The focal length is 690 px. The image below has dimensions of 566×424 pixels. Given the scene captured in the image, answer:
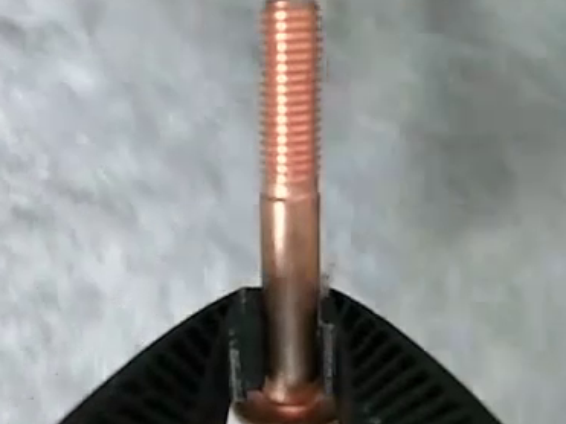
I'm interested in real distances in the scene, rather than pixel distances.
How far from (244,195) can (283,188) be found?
5.4 cm

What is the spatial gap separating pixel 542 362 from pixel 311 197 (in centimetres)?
10.6

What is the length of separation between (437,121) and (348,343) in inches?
2.62

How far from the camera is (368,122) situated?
6.31 inches

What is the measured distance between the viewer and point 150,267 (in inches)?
7.11

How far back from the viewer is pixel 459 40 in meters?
0.151

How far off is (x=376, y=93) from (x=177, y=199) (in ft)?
0.180

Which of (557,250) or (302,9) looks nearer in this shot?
(302,9)

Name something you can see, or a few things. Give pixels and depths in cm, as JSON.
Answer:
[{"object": "copper bolt", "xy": [293, 144], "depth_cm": 11.6}]

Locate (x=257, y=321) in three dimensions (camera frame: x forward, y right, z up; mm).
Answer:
(122, -5, -19)

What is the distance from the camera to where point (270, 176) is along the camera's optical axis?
0.118 m

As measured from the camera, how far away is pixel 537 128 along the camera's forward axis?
15.9 cm

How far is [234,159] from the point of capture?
166mm

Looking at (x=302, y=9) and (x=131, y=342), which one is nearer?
(x=302, y=9)

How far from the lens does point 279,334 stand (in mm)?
123

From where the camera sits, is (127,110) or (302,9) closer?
(302,9)

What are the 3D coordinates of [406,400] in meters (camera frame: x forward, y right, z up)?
(0.100, 0.018, -0.027)

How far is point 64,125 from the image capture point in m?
0.164
